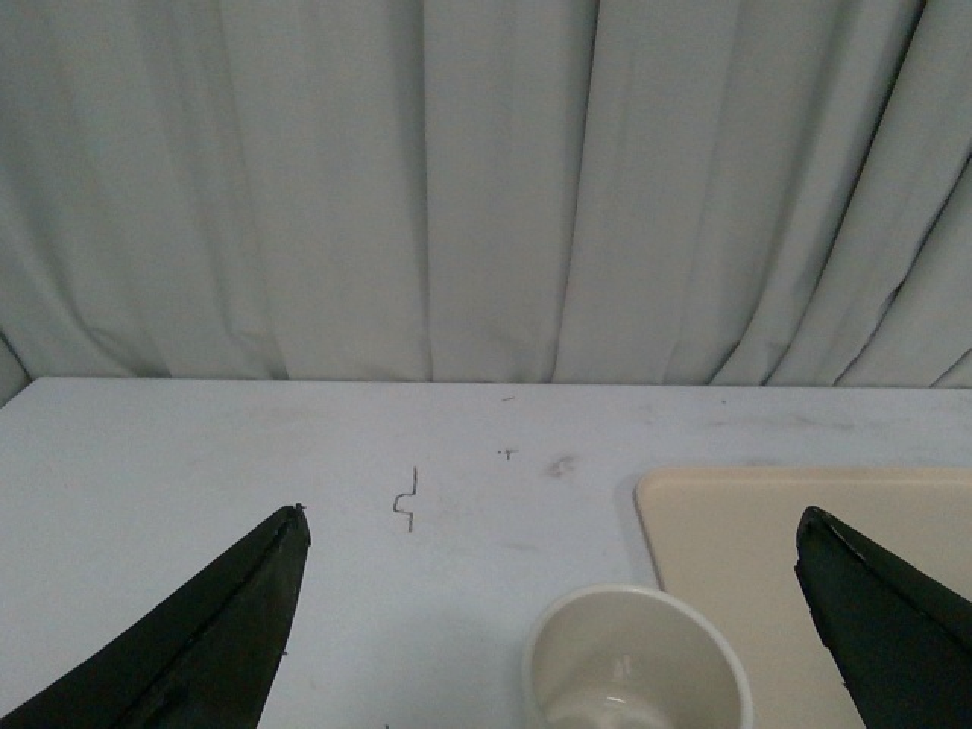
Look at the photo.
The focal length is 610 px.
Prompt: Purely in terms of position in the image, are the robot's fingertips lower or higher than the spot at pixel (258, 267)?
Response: lower

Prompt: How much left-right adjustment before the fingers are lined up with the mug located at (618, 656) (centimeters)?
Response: 6.1 right

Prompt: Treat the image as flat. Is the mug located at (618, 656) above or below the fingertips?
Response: below

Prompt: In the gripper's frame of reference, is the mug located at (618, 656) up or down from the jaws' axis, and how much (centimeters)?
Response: 21.5 down

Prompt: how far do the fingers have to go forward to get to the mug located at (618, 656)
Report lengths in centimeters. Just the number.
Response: 12.0

